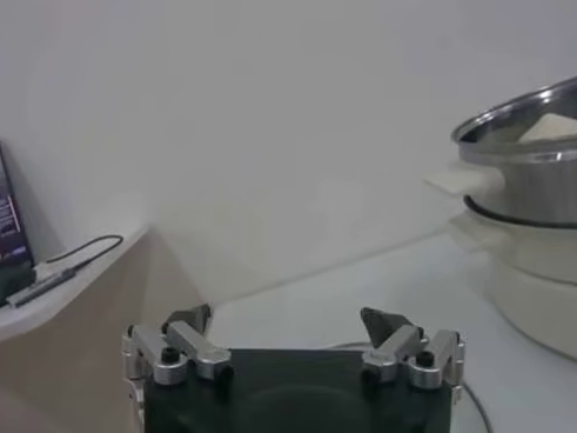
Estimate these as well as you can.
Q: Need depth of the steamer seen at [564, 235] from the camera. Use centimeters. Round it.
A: 32
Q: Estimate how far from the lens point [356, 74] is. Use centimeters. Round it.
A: 66
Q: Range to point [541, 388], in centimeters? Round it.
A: 36
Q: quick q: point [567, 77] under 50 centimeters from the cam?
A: No
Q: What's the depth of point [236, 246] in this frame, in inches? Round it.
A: 29
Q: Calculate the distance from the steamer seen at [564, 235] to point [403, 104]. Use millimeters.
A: 410
